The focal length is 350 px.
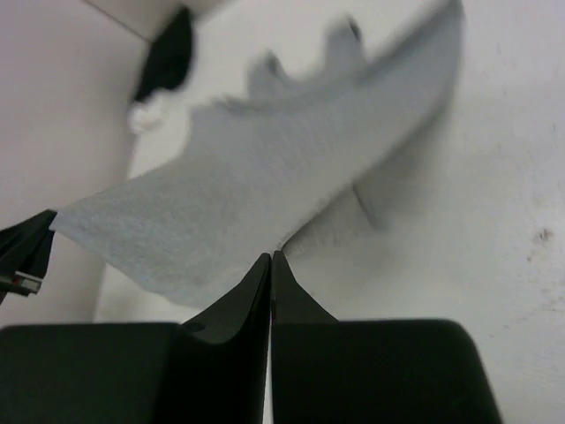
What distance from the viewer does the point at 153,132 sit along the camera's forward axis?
0.696 meters

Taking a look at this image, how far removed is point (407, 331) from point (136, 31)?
963 millimetres

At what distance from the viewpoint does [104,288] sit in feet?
2.221

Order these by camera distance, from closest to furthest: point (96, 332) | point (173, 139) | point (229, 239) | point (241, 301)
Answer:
1. point (96, 332)
2. point (241, 301)
3. point (229, 239)
4. point (173, 139)

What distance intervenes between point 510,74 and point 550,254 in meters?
0.142

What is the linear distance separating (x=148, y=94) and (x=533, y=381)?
73.9 centimetres

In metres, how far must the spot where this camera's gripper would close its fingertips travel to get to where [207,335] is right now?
0.111

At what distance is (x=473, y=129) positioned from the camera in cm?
27.7

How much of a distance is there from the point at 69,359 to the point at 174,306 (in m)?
0.502

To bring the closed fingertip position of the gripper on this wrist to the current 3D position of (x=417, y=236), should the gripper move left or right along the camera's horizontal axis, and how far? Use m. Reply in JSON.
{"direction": "right", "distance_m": 0.115}

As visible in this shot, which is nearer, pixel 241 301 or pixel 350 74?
pixel 241 301

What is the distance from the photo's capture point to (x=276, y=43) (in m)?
0.482

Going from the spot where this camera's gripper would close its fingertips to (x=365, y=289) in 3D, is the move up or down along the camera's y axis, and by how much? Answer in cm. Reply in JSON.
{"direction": "down", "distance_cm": 4.6}

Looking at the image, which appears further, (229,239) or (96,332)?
(229,239)

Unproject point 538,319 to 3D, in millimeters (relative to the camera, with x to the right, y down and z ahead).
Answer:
(165, 67, 222)

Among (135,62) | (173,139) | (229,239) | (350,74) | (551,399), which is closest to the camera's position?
(551,399)

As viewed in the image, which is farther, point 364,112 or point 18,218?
point 18,218

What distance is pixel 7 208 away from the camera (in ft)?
2.095

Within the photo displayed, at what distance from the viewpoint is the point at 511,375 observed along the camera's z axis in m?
0.224

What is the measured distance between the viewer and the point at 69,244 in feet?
2.362

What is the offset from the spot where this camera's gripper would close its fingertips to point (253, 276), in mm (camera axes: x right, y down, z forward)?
(-5, 1, -34)

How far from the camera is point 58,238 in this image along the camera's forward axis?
705 mm

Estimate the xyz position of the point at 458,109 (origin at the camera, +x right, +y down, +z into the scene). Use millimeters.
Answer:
(146, -89, 289)

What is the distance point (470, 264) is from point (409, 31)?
0.766ft

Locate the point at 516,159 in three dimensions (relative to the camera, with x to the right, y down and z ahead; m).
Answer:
(0.170, -0.041, 0.251)

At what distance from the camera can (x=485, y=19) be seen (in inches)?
11.45

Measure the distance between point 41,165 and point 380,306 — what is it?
705 millimetres
